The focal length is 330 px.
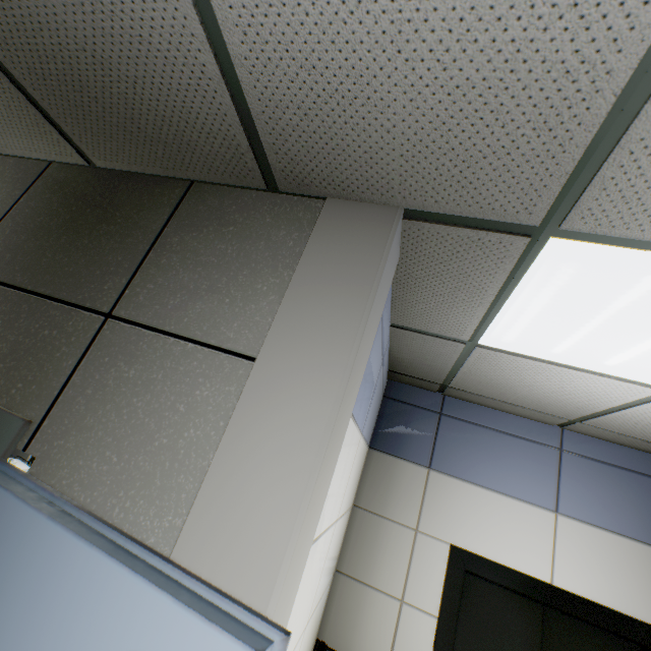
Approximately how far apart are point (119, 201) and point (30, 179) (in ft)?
2.13

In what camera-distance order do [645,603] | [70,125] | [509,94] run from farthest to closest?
[645,603] → [70,125] → [509,94]

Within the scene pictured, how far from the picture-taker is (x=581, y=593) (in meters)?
2.39

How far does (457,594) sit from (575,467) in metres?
1.40

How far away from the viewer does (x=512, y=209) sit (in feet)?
3.41

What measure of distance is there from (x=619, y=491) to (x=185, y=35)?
3860mm

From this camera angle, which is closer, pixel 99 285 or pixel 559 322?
pixel 99 285

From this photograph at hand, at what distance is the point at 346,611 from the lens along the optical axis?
256 centimetres

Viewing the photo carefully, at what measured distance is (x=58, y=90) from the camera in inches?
48.3

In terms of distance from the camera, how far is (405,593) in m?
2.55

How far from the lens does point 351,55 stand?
80cm

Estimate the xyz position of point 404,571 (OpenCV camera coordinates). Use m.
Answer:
(0.63, 1.97, 2.61)

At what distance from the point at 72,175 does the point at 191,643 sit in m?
2.00

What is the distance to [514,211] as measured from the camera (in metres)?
1.04

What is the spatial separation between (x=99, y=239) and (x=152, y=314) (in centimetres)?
53

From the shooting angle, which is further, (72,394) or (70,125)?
(70,125)

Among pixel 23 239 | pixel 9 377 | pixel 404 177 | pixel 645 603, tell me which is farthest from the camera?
pixel 645 603

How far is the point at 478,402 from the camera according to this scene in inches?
117

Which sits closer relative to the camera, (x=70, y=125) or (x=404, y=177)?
(x=404, y=177)

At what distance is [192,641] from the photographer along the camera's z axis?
0.62 metres

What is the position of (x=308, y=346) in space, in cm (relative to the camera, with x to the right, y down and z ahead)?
(-5, 6, 101)

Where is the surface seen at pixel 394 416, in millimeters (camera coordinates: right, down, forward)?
(657, 871, 3115)

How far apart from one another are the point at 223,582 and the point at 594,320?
1.66 m
